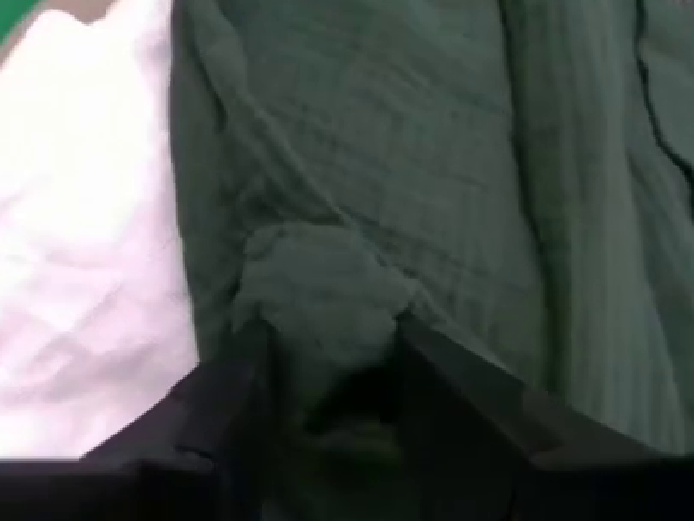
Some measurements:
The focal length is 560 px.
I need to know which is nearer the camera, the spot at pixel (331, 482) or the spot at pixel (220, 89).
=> The spot at pixel (331, 482).
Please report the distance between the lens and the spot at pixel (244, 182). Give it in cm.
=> 12.8 cm.
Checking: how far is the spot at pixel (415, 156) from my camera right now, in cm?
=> 13.9 cm.
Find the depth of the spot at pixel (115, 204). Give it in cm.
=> 13.5 cm.
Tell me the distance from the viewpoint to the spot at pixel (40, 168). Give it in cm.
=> 13.5 cm.
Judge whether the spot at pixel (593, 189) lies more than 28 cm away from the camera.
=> No.
